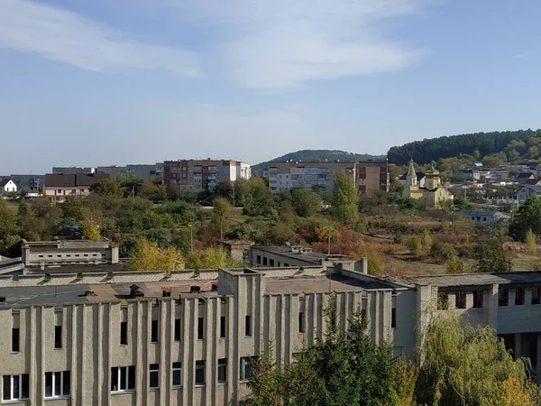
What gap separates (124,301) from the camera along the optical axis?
67.4 ft

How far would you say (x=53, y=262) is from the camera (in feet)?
140

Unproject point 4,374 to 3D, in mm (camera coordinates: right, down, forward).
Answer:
(-8092, 5234, 19078)

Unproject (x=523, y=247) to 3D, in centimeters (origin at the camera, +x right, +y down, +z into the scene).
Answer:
(2921, 516, 7231)

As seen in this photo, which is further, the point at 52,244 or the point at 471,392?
the point at 52,244

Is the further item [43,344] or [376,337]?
[376,337]

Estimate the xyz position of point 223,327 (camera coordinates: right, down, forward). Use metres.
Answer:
(-1.65, 4.34, 21.78)

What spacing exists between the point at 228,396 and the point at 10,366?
7.16 meters

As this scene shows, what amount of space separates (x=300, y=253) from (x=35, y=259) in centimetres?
1816

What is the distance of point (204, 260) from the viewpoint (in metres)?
47.3

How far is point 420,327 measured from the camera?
79.3 feet

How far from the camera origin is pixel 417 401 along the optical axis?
2039cm

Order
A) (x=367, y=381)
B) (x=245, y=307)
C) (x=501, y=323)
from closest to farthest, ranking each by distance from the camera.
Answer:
(x=367, y=381) → (x=245, y=307) → (x=501, y=323)

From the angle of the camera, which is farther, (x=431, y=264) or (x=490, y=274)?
(x=431, y=264)

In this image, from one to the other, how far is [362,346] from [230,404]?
19.4ft

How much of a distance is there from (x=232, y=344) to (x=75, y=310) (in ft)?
17.8

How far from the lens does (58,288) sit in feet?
83.9

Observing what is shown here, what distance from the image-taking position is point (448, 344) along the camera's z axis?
2194 cm

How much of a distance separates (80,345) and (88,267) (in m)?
19.8

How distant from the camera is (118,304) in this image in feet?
66.5

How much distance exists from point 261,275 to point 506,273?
51.5 feet

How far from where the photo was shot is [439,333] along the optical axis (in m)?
22.6

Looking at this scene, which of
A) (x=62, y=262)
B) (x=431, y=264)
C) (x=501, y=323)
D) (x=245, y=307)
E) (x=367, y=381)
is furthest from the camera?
(x=431, y=264)
